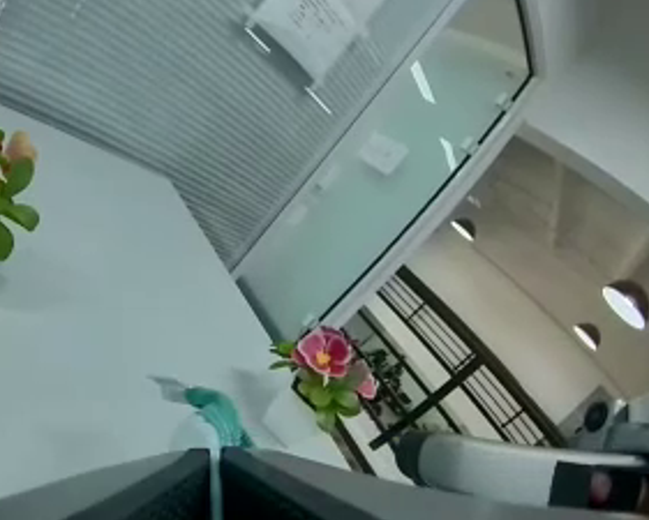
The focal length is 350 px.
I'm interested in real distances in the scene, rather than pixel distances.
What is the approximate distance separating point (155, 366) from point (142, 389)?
42mm

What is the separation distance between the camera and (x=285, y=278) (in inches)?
94.20

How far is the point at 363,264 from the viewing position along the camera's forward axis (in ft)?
7.15

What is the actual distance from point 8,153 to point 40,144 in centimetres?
46.2

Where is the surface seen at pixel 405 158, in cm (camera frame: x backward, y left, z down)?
(-219.7, -50.9, -61.9)

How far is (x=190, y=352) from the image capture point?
1.309ft

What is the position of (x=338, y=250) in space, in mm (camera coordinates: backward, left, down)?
(-2267, -89, -59)

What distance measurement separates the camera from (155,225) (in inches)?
24.22

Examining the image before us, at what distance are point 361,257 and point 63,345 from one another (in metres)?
2.00

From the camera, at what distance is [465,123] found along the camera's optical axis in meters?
2.07

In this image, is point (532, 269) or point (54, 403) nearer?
point (54, 403)

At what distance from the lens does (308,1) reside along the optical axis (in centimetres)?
87.6

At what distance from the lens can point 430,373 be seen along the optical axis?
2509 mm

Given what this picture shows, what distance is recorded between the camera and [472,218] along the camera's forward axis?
4.80 meters

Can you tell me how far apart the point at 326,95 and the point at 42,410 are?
1189 mm

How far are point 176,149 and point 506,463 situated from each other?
39.61 inches

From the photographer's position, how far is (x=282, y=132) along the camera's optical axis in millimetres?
1130

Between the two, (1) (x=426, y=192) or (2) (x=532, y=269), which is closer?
(1) (x=426, y=192)

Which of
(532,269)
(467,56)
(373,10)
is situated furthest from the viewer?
(532,269)

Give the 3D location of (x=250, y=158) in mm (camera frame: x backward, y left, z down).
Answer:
(-1111, 230, -337)

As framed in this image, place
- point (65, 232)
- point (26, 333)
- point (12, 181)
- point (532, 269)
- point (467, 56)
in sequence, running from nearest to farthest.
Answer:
point (12, 181), point (26, 333), point (65, 232), point (467, 56), point (532, 269)

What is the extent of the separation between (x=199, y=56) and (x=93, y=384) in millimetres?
857

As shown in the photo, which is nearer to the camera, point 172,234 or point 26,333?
point 26,333
